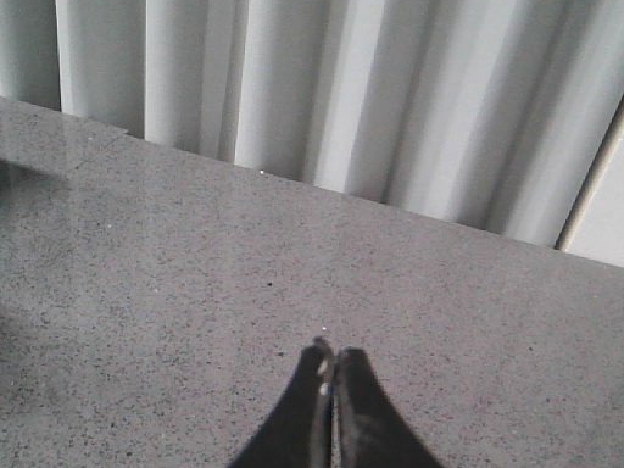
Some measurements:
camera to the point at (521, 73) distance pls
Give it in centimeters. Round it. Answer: The z-distance from the camera to the point at (521, 73) is 64 cm.
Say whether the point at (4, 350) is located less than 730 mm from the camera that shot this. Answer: yes
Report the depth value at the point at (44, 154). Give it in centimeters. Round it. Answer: The depth of the point at (44, 154) is 71 cm.
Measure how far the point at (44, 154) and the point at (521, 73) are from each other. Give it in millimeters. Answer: Measured in 3D, the distance from the point at (44, 154) to the point at (521, 73) is 544 mm.
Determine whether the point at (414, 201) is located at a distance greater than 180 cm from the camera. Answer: no
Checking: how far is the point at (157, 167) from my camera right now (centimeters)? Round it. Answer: The depth of the point at (157, 167) is 72 cm.
